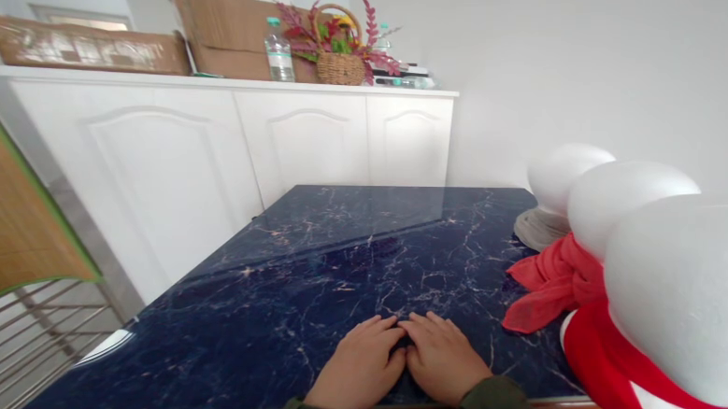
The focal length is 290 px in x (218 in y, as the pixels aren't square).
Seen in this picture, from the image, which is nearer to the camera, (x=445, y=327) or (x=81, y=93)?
(x=445, y=327)

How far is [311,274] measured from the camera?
1.840ft

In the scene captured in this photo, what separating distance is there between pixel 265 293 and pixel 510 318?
38.3 cm

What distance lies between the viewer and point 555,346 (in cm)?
35.4

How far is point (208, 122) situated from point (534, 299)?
985mm

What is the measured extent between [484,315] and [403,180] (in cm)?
93.3

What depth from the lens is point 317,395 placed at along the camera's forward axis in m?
0.31

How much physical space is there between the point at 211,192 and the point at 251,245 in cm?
45.4

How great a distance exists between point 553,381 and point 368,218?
56.5 cm

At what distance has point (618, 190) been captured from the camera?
0.34 meters

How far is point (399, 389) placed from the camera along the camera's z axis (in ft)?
1.09

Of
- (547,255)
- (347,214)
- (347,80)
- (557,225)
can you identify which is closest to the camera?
(547,255)

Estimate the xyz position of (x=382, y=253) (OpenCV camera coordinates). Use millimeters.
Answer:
(43, 132, 614)

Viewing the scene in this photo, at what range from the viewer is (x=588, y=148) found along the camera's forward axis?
489 millimetres

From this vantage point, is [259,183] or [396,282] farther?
[259,183]

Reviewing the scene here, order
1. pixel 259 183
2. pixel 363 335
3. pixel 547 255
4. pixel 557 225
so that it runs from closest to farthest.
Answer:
pixel 363 335, pixel 547 255, pixel 557 225, pixel 259 183

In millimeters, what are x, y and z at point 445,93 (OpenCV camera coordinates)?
(334, -602, 1138)

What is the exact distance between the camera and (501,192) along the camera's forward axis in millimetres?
944

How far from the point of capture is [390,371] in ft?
1.07

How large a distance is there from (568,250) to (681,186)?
19.8 cm

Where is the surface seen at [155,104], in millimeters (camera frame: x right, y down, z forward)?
(-511, -336, 858)

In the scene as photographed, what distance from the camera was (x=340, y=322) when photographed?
0.44 m
